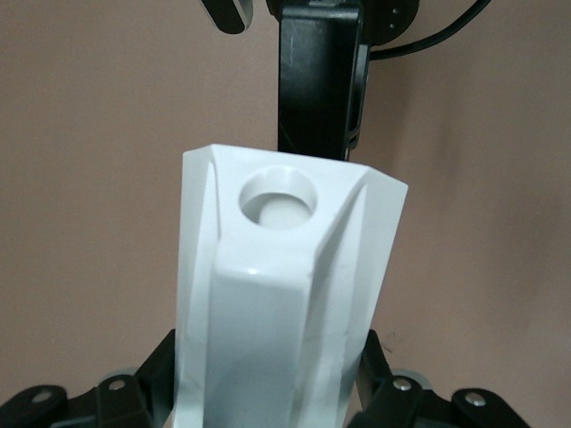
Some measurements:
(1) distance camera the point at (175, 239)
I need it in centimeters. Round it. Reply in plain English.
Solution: In camera coordinates, the point at (175, 239) has a depth of 48 centimeters.
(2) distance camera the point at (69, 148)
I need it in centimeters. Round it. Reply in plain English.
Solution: In camera coordinates, the point at (69, 148) has a depth of 48 centimeters.
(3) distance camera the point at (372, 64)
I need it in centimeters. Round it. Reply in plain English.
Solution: In camera coordinates, the point at (372, 64) has a depth of 44 centimeters.
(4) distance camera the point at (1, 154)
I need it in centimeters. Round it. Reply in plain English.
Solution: In camera coordinates, the point at (1, 154) has a depth of 48 centimeters.
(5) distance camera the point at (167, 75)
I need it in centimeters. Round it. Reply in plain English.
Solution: In camera coordinates, the point at (167, 75) has a depth of 46 centimeters.
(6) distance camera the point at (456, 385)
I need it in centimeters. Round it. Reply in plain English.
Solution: In camera coordinates, the point at (456, 385) has a depth of 47 centimeters.
